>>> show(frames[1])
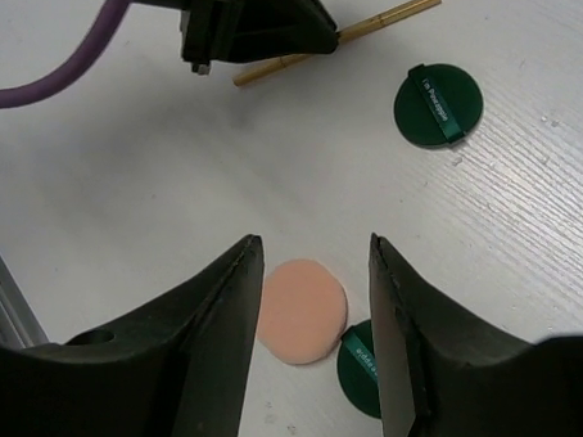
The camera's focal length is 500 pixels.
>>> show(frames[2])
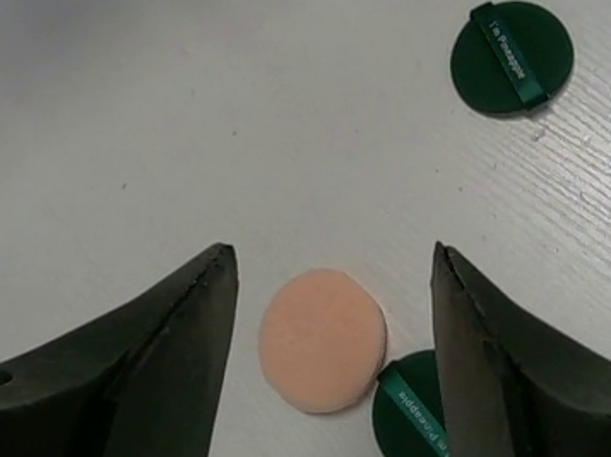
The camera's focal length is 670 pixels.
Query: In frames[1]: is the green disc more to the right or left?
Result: right
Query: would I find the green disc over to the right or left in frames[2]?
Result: right
